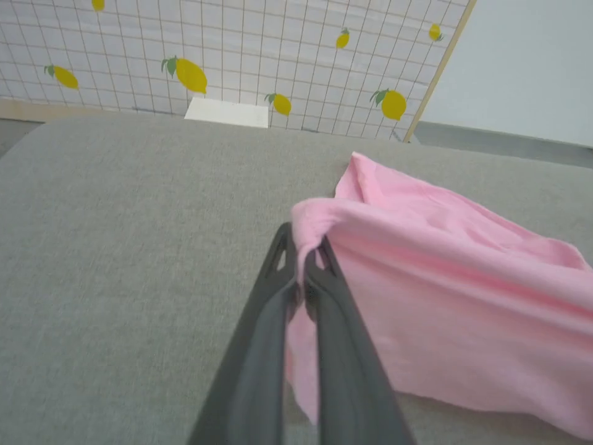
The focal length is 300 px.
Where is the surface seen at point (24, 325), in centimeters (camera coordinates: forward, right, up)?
(19.1, -17.9, -6.8)

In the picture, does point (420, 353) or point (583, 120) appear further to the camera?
point (583, 120)

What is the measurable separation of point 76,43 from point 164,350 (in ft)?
2.694

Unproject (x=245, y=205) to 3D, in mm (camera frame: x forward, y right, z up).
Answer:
(287, -49, 17)

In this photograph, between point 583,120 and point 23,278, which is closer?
point 23,278

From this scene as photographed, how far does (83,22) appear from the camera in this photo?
644 millimetres

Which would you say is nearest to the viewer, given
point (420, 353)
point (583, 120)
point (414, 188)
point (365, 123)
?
point (420, 353)

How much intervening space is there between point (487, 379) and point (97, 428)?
0.768 ft

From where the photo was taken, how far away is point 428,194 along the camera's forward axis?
12.79 inches

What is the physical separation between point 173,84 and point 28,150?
538 mm

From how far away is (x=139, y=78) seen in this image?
748 mm

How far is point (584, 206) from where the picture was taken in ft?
1.299

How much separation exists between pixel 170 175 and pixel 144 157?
0.136 feet

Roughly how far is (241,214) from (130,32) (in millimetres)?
673

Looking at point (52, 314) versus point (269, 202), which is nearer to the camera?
point (52, 314)

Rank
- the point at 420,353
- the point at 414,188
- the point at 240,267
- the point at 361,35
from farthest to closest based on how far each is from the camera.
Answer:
the point at 361,35 → the point at 414,188 → the point at 240,267 → the point at 420,353

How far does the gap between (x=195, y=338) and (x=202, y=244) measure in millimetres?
77

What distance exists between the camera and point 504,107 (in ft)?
3.475

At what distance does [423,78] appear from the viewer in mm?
798

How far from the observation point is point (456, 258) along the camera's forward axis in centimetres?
15.0

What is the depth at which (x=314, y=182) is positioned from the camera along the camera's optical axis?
327 millimetres

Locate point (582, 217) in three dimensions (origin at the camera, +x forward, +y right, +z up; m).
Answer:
(0.378, 0.355, 0.006)

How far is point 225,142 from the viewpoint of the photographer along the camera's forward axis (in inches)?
13.99
